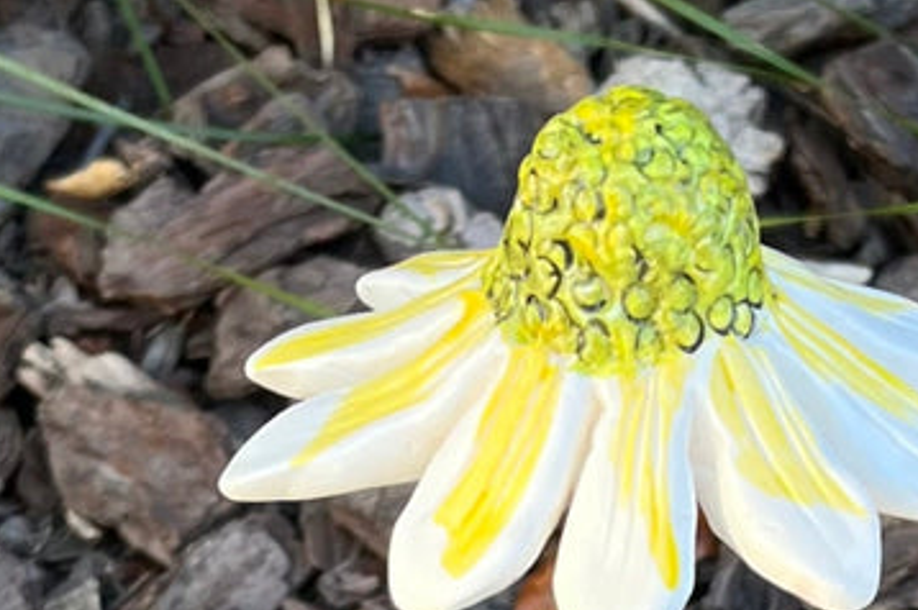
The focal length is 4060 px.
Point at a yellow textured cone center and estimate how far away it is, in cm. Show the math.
Position in the image: (626, 237)
Edge pixels: (562, 360), (696, 111)
Span in pixels = √((696 - 562)² + (360 - 111)²) = 283 px
True span ≈ 3.3 cm
Depth = focal length · true span / span in pixels = 4060 · 3.3 / 283 = 47.3 cm
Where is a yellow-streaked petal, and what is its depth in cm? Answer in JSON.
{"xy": [632, 519], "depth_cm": 46.4}
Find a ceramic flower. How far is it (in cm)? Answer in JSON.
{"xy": [621, 395], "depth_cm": 47.3}
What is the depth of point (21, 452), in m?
0.68
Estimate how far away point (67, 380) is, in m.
0.68
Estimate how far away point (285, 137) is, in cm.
68.9
